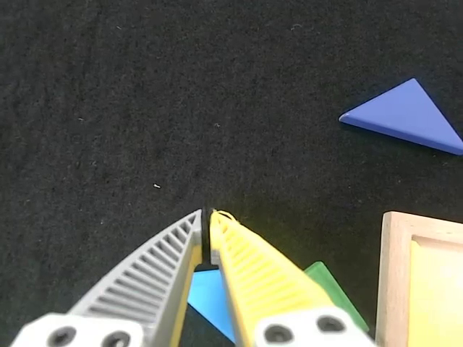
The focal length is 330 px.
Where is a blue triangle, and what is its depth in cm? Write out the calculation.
Position in the image: (409, 116)
Opposite edges: (400, 139), (416, 81)
Size in the image = sqrt((416 - 400)^2 + (139 - 81)^2) = 60 px
Real size ≈ 3.2 cm
Depth = focal length * real size / size in the image = 330 * 3.2 / 60 = 17.6 cm
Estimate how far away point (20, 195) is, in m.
0.160
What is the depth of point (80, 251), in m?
0.154
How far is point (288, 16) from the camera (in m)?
0.196
